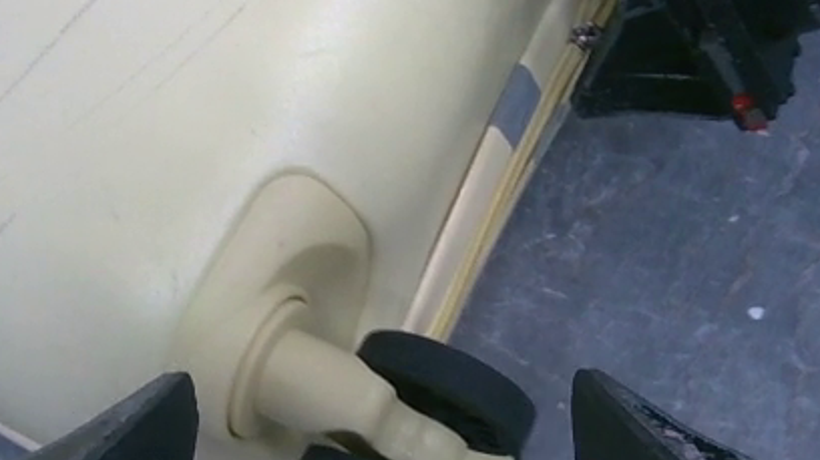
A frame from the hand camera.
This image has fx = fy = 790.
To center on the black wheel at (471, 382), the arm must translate right.
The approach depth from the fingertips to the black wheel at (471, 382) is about 3.1 centimetres.
